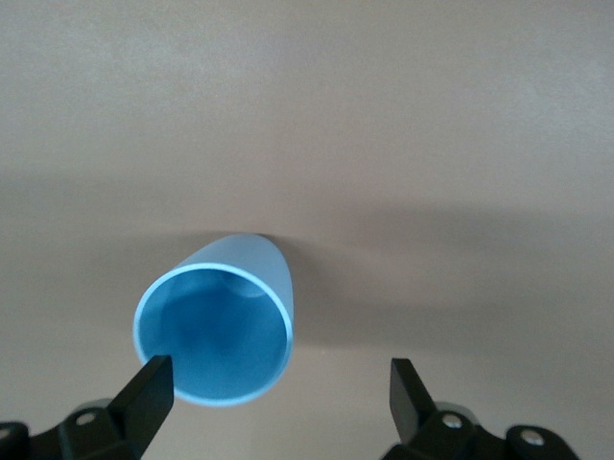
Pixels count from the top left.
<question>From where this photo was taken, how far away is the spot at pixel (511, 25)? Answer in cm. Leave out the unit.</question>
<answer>23.6</answer>
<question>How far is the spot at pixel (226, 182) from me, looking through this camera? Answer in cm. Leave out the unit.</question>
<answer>26.5</answer>
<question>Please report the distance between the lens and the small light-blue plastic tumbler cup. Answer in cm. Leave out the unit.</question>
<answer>24.1</answer>
